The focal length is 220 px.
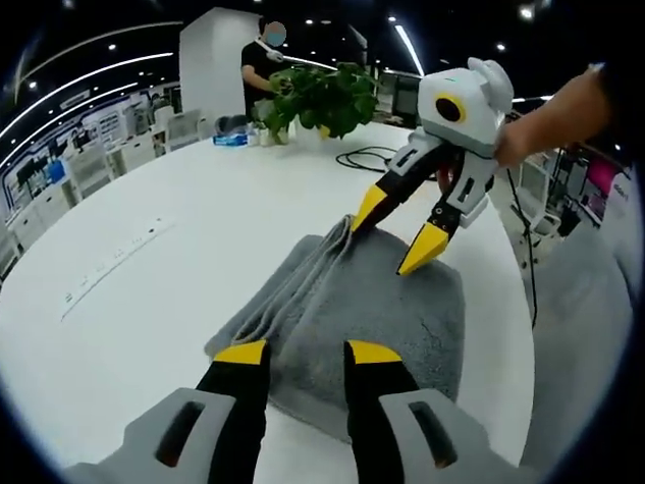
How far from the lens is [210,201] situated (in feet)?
1.197

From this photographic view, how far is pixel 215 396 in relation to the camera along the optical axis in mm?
52

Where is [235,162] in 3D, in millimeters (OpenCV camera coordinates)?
(-240, -223, 541)

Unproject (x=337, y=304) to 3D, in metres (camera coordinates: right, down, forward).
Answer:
(0.012, 0.048, 0.163)

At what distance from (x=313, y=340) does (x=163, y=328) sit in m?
0.157

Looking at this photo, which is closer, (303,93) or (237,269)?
(237,269)

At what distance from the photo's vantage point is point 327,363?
124 mm

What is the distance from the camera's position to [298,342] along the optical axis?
13.5 centimetres

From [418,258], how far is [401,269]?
0.017 m

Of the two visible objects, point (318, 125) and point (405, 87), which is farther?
point (405, 87)

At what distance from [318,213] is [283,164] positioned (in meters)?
0.256

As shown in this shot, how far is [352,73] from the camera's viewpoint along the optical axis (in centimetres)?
49.8

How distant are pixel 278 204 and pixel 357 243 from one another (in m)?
0.193

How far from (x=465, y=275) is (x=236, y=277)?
29.3cm

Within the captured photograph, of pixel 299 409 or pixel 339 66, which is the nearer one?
pixel 299 409

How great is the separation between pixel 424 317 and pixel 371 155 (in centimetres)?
60.4

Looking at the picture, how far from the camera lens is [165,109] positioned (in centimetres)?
190.2

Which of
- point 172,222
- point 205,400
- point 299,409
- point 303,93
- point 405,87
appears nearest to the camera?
point 205,400

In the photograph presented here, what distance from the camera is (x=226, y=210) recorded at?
338mm

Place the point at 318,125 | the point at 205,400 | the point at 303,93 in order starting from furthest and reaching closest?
the point at 318,125
the point at 303,93
the point at 205,400

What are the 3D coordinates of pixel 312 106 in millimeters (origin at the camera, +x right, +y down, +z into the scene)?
(-25, -372, 511)

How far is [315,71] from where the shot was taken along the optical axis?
464 millimetres

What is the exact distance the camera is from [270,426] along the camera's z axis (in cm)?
11.2
